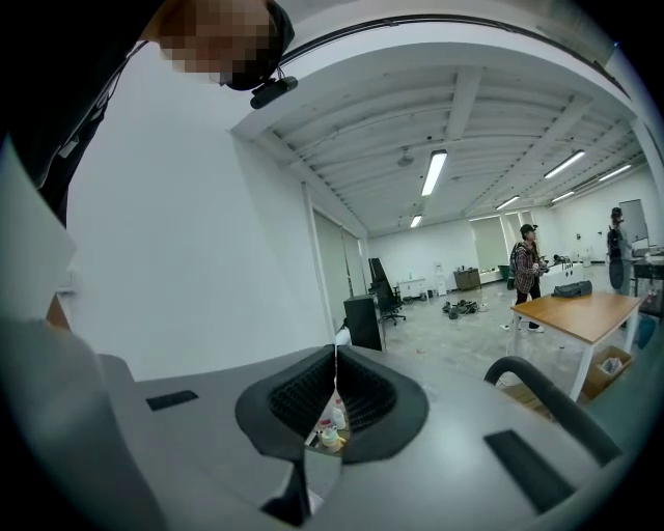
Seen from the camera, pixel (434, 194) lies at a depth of 3.08 m.
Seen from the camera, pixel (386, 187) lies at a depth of 2.72 m.
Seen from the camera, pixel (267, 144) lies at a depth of 1.19 m.
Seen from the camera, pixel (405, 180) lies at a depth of 2.53 m.
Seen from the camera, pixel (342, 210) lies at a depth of 3.29 m.
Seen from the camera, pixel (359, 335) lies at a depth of 2.01 m.
